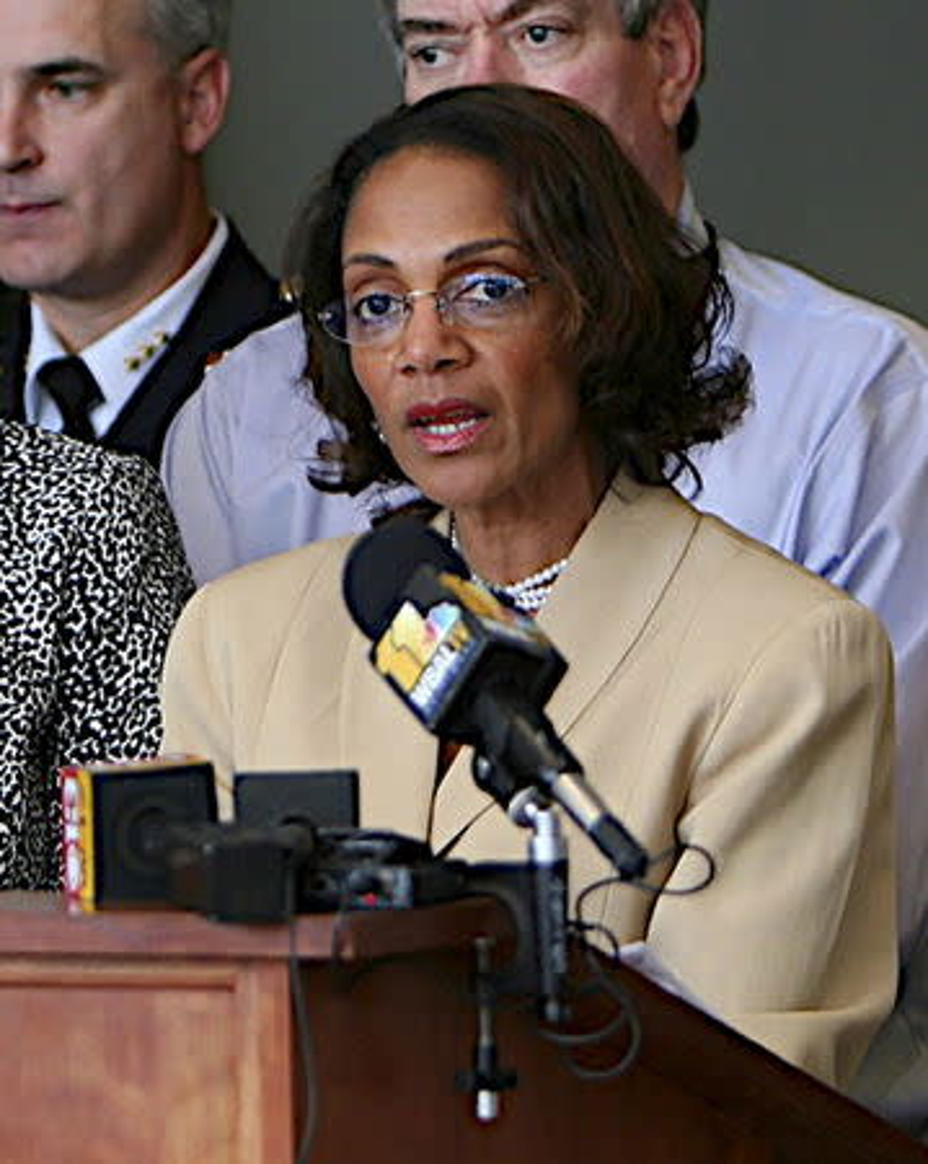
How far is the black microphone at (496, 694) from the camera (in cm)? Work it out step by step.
Edges: (354, 544), (648, 862)
True span across the view ≈ 24.1 cm
Span in pixels = √((648 − 354)² + (862 − 544)²) = 433 px
Focal length ≈ 10110 px
Depth = focal length × true span ÷ span in pixels = 10110 × 24.1 ÷ 433 = 562.7 cm
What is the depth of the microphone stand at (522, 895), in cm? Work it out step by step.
Edges: (475, 754), (560, 1023)
True span across the view ≈ 15.7 cm
Span in pixels = √((560 − 475)² + (1023 − 754)²) = 282 px
Depth = focal length × true span ÷ span in pixels = 10110 × 15.7 ÷ 282 = 562.9 cm
